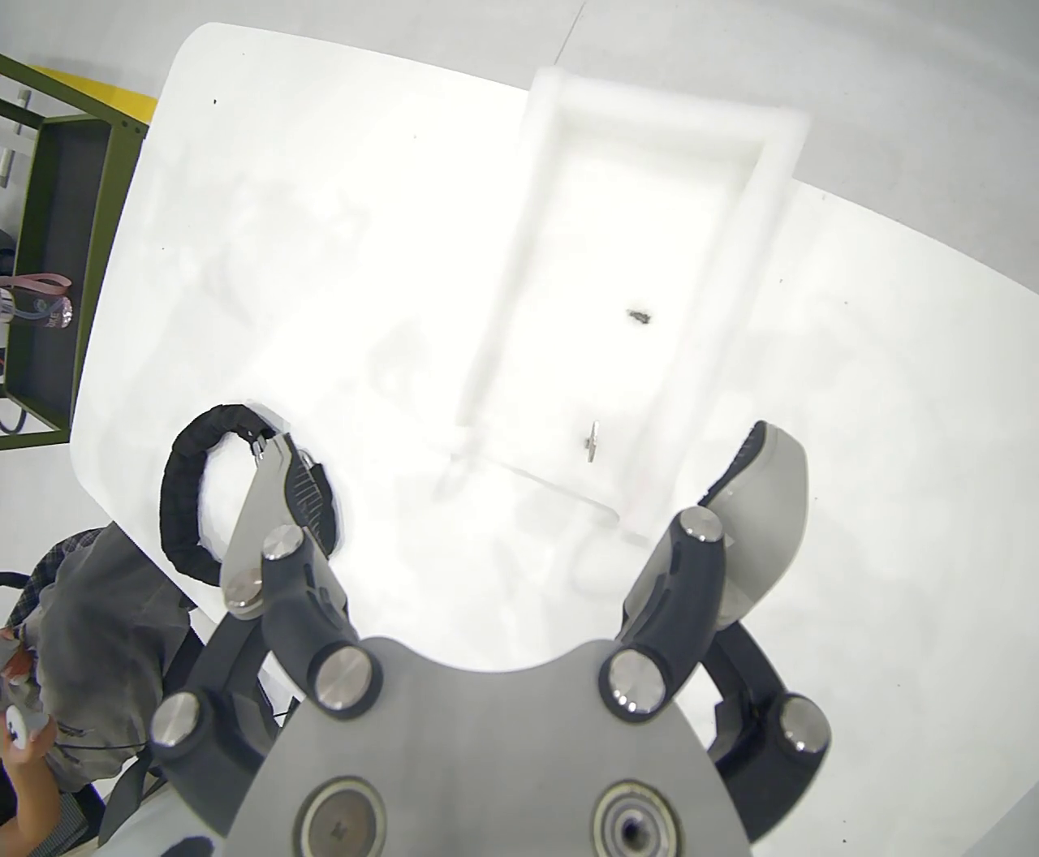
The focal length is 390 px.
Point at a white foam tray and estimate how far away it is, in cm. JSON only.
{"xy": [651, 197], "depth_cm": 24.3}
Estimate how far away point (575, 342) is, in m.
0.27
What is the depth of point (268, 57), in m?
0.36
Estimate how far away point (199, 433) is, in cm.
38.3
